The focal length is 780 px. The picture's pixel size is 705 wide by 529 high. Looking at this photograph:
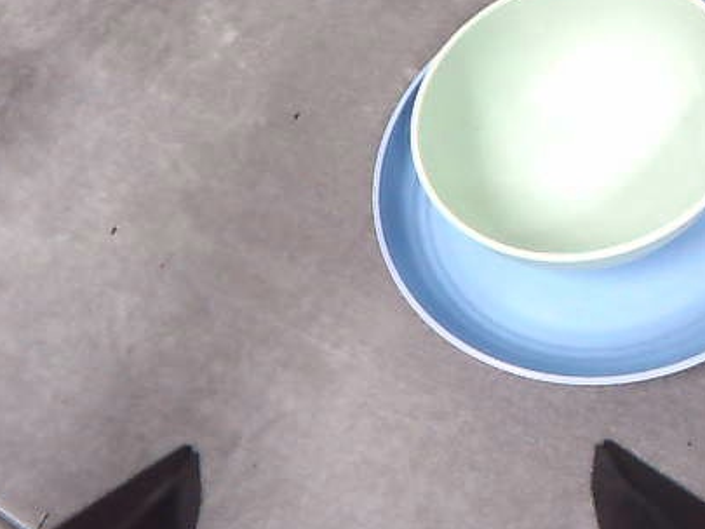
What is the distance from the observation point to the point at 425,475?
13.37 inches

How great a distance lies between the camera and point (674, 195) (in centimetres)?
34.7

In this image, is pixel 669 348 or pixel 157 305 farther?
pixel 157 305

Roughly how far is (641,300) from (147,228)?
26.7 cm

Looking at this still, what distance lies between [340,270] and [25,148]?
0.237 meters

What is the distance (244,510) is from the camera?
1.186ft

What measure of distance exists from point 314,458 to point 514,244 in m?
0.134

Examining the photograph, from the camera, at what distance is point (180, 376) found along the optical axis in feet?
1.317

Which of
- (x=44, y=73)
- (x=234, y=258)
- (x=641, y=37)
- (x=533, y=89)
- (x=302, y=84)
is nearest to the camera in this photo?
(x=641, y=37)

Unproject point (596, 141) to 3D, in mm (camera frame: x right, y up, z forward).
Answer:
(117, 59, 373)

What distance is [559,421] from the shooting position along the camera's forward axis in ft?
1.081

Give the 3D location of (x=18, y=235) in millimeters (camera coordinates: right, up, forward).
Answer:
(-197, 17, 478)

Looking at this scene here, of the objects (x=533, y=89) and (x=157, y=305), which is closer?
(x=533, y=89)

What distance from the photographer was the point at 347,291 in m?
0.390

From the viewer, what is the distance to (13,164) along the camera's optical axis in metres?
0.504

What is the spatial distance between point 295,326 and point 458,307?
8.5 cm

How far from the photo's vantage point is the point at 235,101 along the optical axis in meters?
0.463

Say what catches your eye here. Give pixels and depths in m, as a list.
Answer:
- bowl (578, 112): 0.383 m
